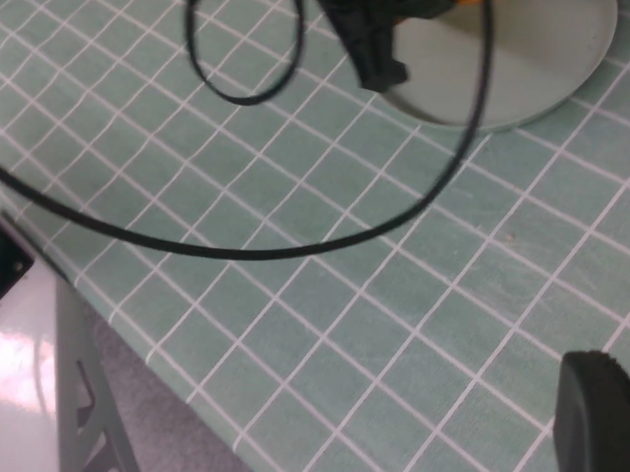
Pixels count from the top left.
Operator: Give the depth of the point at <152, 133> relative to the camera.
Robot: 56.8 cm.
Operator: Give the depth of the point at <167, 356> relative to the camera.
Robot: 46.5 cm.
Operator: Give the depth of the point at <418, 34> relative to the camera.
Robot: 50.6 cm.
Operator: Give the depth of the point at <18, 280> relative to the camera.
Robot: 54.9 cm.
